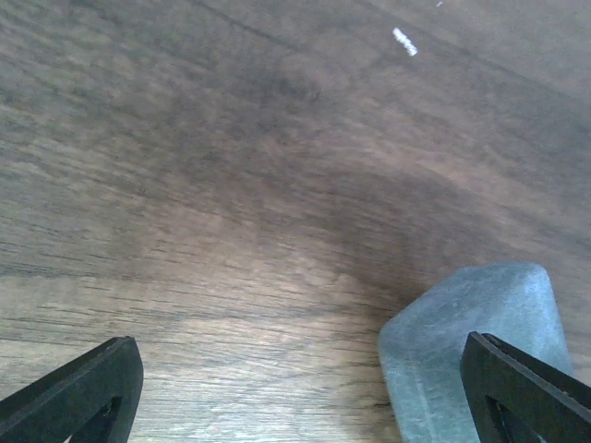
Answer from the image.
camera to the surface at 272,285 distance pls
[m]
0.15 m
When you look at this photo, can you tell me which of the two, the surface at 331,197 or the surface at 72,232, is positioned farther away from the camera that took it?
the surface at 331,197
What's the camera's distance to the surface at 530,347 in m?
0.12 m
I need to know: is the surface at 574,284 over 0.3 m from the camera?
no
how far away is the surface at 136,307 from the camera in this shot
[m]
0.13 m
